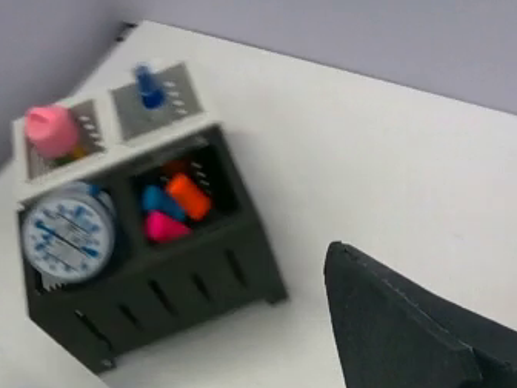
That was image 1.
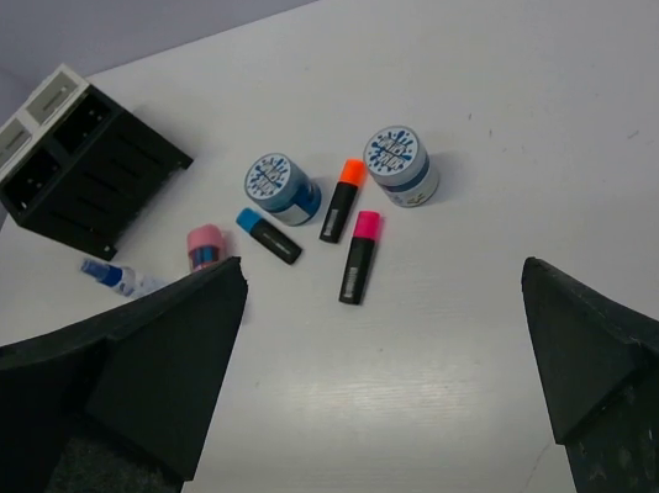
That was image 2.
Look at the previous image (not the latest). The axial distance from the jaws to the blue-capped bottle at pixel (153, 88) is 0.334 m.
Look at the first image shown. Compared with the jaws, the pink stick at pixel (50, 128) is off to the left.
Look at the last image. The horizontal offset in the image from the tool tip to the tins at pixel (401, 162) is 0.005 m to the right.
